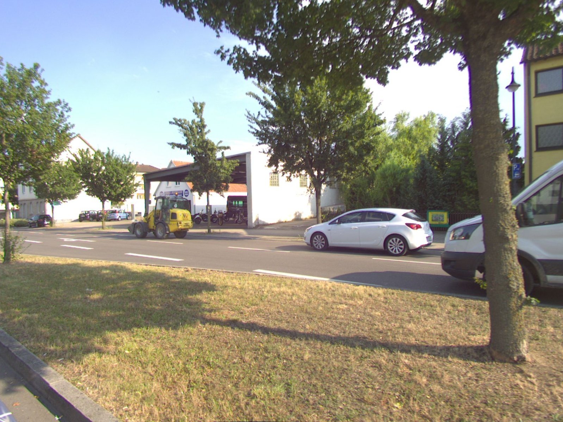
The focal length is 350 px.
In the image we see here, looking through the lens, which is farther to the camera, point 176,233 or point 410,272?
point 176,233

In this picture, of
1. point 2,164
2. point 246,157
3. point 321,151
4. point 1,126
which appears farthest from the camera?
point 246,157

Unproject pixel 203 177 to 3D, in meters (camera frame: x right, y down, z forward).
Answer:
(-4.80, -2.03, 21.22)

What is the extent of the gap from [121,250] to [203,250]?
3.54 metres

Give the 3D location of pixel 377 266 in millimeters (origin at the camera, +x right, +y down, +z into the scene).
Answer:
(2456, 1374, 9258)

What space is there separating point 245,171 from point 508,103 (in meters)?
27.5

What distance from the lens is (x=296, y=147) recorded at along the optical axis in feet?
61.5

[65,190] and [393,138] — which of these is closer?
[393,138]

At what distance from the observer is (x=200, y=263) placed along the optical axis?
32.3ft

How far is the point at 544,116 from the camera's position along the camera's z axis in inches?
597

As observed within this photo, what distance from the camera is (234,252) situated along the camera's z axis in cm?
1255

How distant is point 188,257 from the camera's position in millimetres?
11318

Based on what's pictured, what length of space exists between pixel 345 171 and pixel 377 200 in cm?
870

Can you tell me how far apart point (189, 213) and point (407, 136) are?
1877 centimetres

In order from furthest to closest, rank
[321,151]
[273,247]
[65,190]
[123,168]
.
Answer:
1. [65,190]
2. [123,168]
3. [321,151]
4. [273,247]

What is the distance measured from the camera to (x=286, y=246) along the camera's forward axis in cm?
1460

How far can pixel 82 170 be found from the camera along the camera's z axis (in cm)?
2921

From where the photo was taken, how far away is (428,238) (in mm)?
10390

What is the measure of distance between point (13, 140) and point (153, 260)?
5.19m

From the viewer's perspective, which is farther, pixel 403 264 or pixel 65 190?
pixel 65 190

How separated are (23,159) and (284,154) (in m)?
11.4

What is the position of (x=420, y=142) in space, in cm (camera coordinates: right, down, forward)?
(1021, -491, 2684)

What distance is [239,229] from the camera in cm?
2531
